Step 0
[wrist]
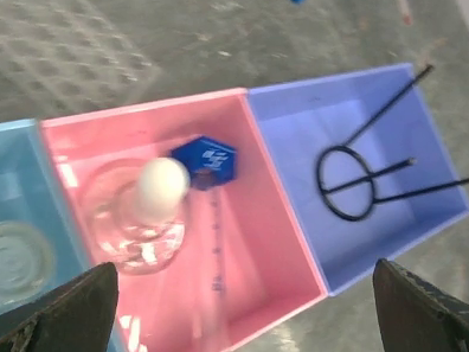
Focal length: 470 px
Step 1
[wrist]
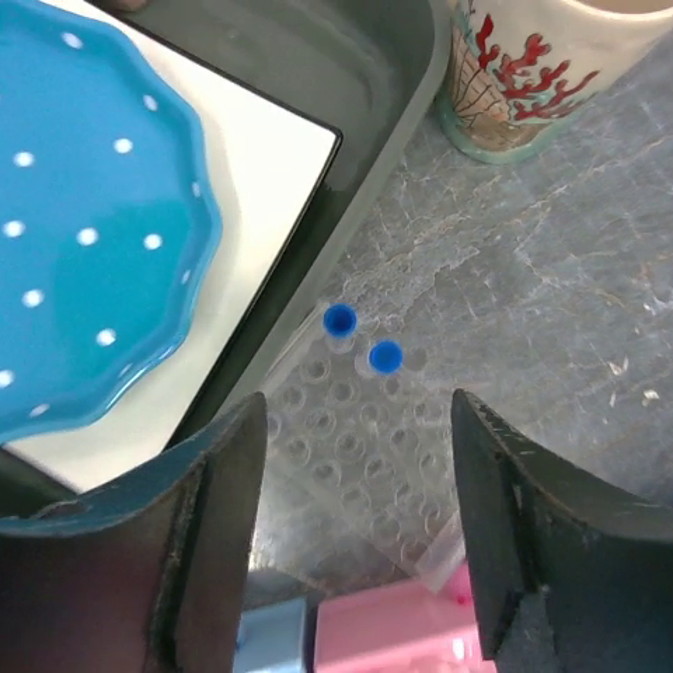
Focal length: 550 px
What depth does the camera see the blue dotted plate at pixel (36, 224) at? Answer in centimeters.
24.8 cm

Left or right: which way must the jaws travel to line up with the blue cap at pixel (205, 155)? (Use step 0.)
left

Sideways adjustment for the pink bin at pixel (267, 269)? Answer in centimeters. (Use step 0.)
right by 1.6 cm

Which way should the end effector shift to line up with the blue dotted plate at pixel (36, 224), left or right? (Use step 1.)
left

